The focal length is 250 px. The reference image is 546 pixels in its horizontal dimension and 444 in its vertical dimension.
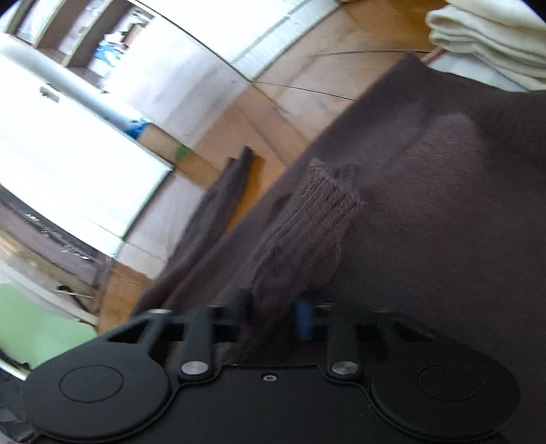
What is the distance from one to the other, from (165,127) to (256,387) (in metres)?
1.411

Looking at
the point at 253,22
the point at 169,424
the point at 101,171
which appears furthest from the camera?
the point at 101,171

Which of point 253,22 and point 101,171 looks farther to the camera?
point 101,171

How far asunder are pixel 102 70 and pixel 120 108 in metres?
0.299

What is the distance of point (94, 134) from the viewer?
116.7cm

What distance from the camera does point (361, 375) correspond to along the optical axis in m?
0.056

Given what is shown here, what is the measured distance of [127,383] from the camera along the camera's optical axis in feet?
0.159

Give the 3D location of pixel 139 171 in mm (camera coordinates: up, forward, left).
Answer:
(422, 1371, 777)

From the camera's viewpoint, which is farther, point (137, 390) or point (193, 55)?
point (193, 55)

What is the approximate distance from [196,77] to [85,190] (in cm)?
104.5

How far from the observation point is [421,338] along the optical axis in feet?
0.224

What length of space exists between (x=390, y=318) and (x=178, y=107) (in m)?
1.369

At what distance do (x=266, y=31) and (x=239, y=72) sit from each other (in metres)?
0.270

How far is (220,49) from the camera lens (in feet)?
3.262

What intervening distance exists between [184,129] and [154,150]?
0.250 meters

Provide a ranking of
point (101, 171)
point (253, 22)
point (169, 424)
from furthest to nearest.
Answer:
point (101, 171) → point (253, 22) → point (169, 424)

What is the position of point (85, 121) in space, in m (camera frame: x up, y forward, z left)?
(0.704, 1.103, 1.072)

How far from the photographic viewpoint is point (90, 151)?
4.026ft

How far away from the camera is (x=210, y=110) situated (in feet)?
3.839

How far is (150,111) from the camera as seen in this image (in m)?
1.123

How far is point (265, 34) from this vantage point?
971 millimetres

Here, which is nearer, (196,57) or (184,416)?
(184,416)
